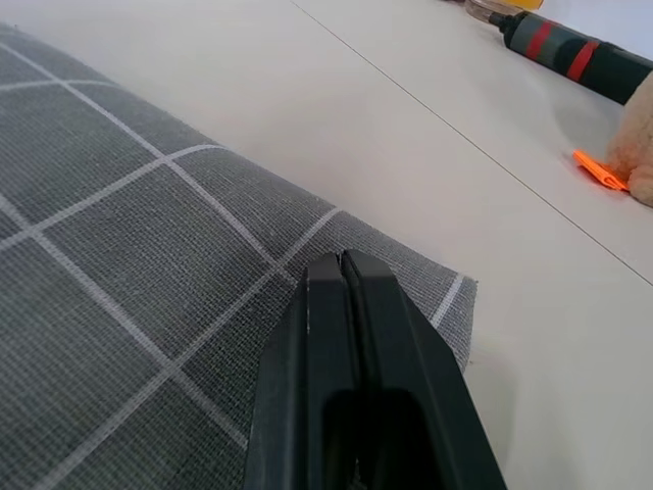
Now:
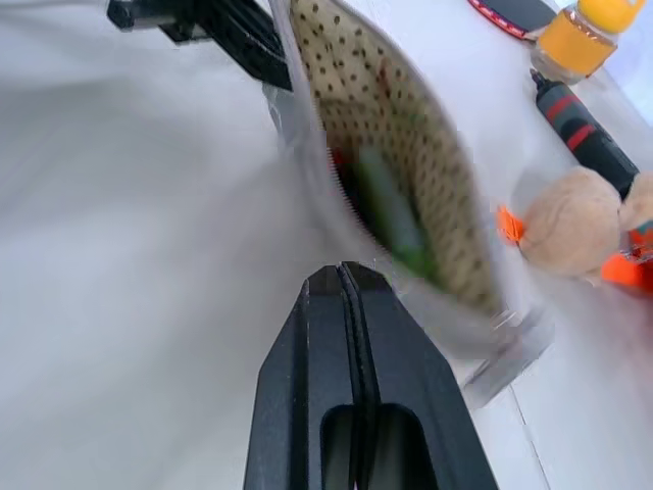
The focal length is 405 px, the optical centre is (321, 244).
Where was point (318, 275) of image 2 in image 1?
on the gripper
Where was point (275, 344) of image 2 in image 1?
on the gripper
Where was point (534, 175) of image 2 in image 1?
[567, 110]
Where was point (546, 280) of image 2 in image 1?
out of view
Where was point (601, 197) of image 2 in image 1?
out of view
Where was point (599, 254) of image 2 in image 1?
out of view
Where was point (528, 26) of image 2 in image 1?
out of view
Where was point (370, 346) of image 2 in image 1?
on the gripper
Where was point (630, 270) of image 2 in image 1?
out of view
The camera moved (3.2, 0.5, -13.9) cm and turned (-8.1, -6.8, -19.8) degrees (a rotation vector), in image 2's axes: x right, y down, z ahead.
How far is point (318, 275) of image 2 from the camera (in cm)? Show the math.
Match in image 1: it moves with the camera, so can't triangulate
Depth by eye: about 8.5 cm
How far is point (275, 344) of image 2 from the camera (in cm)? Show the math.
Match in image 1: it moves with the camera, so can't triangulate
Depth by eye: about 6.9 cm
